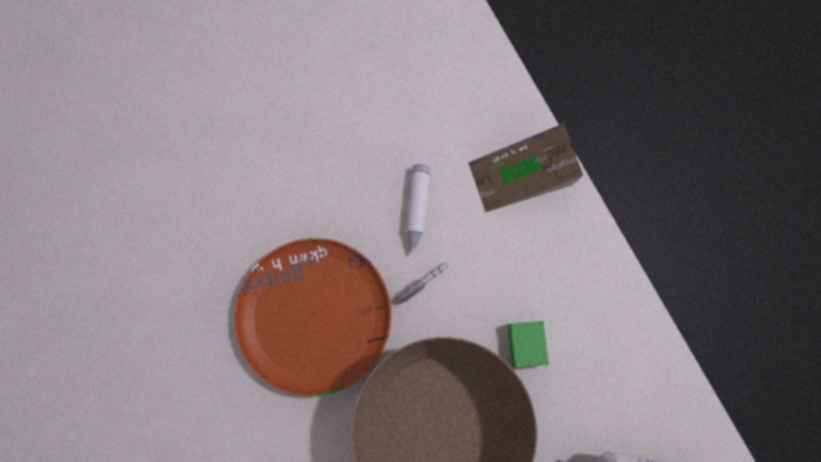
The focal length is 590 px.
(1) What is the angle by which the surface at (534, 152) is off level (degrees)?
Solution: 23
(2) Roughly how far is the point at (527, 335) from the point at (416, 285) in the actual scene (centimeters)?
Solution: 11.1
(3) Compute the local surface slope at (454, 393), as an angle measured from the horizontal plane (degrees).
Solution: 0
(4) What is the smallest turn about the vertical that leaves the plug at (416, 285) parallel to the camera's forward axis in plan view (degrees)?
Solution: 53
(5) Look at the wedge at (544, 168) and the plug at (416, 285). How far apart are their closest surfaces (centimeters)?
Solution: 6.3
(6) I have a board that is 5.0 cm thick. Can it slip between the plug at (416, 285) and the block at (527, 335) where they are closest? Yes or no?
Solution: Yes.
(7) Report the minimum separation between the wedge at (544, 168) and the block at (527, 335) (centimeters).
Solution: 10.8
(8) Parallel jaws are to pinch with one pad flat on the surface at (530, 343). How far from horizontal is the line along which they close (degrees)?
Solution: 90
